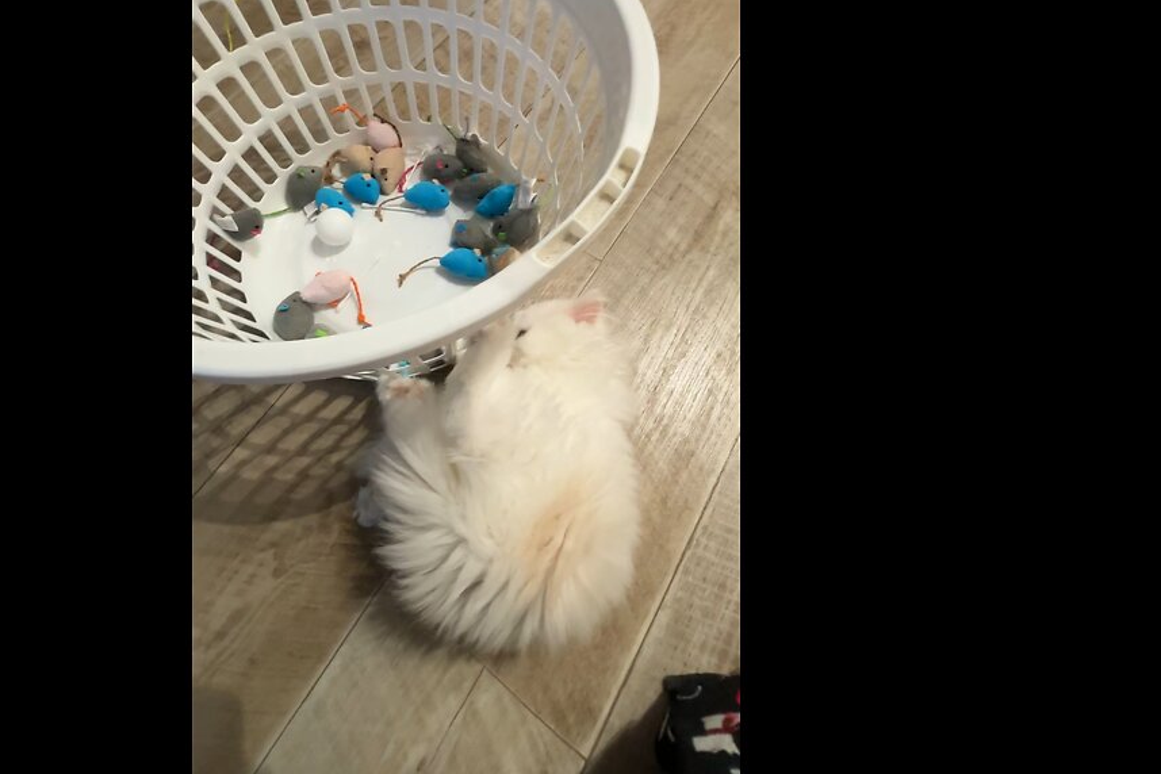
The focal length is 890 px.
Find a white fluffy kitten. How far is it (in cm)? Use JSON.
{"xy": [512, 482], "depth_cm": 64.2}
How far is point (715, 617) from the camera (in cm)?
68.6
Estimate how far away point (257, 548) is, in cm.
70.7
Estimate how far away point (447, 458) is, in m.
0.655
